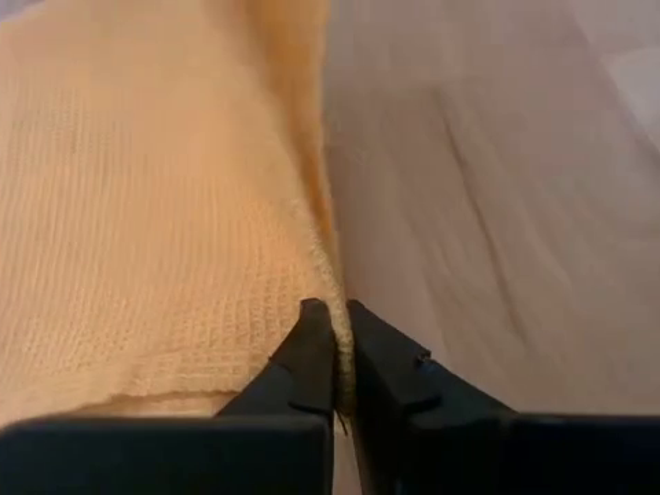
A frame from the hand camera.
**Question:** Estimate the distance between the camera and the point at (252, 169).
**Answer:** about 17.6 cm

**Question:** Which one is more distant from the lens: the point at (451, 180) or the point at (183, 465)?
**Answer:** the point at (451, 180)

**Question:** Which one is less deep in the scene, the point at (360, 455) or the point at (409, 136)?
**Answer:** the point at (360, 455)

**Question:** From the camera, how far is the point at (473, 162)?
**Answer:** about 17.8 cm

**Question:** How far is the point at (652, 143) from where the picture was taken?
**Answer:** about 17.4 cm

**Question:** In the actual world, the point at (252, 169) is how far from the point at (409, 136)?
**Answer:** about 6.6 cm

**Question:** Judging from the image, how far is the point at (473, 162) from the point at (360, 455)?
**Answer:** about 12.8 cm

